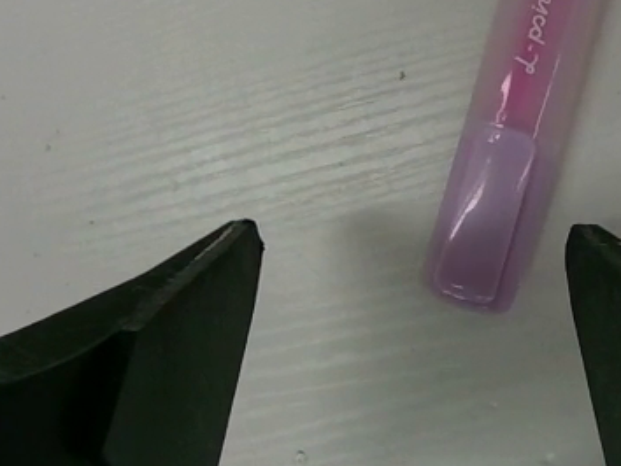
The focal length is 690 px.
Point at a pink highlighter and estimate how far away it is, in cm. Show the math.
Pixel: (546, 21)
Edges: (484, 56), (581, 84)
Apparent size = √((581 − 484)² + (84 − 56)²) = 101 px
Real size ≈ 2.5 cm
Distance = focal length × real size ÷ apparent size = 690 × 2.5 ÷ 101 = 17.1 cm
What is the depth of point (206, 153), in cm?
19.1
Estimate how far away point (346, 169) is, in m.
0.182
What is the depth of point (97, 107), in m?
0.198
